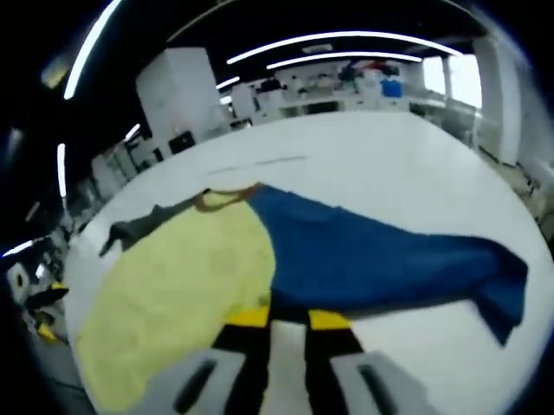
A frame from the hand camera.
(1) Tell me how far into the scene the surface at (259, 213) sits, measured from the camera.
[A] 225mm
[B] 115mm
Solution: [A]
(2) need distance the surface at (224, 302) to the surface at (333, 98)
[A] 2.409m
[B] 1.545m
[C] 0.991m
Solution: [A]
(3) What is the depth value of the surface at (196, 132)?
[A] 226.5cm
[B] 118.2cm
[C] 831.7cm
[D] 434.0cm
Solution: [A]
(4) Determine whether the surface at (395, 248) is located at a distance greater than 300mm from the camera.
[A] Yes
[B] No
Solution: [B]
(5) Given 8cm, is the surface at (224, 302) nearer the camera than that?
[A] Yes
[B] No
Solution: [B]
